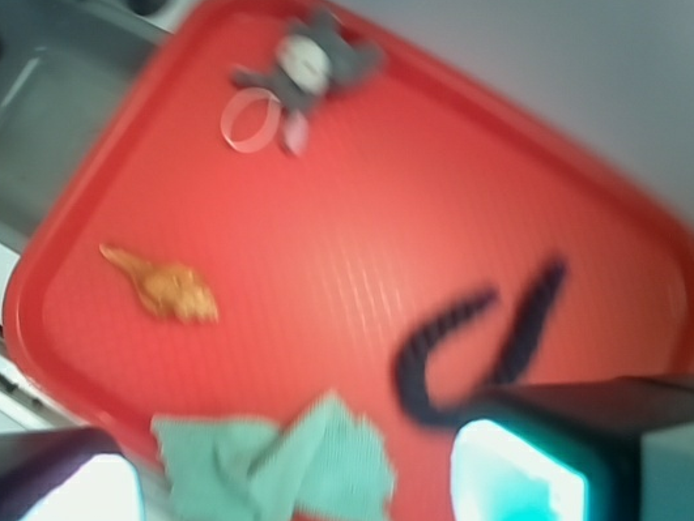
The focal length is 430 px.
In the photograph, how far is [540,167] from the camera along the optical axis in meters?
0.303

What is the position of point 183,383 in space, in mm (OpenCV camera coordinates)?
(-97, 73, 245)

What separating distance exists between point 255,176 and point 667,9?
35.4 centimetres

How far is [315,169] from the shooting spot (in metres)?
0.277

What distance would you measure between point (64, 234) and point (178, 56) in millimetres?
133

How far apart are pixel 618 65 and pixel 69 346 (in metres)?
0.422

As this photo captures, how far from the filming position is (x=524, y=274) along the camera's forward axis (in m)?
0.292

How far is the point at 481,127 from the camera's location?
11.83 inches

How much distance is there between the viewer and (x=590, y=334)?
29.4 centimetres

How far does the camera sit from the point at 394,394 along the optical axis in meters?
0.266

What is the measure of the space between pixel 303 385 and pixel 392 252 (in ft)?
0.328

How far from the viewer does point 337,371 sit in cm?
26.2

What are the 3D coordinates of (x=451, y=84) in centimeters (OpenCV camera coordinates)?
(6.9, -11.6, 29.1)

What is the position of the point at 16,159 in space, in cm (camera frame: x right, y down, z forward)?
(-21.5, -6.7, 25.4)

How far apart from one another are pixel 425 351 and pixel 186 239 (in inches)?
6.39

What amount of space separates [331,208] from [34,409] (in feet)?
0.716

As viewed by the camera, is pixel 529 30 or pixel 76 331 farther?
pixel 529 30

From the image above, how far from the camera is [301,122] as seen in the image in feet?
0.905

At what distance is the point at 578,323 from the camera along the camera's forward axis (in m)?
0.294
